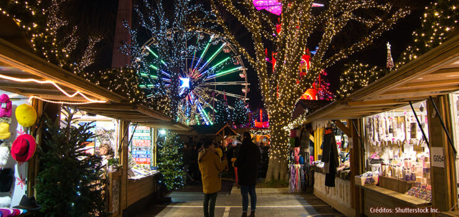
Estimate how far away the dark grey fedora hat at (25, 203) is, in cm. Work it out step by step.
Opposite edges: (14, 206), (37, 209)
Real size ≈ 32.3 cm
Apparent size = √((37 - 14)² + (209 - 206)²) = 23 px
Focal length ≈ 330 px
Distance from the camera = focal length · real size / apparent size = 330 · 32.3 / 23 = 463.4 cm
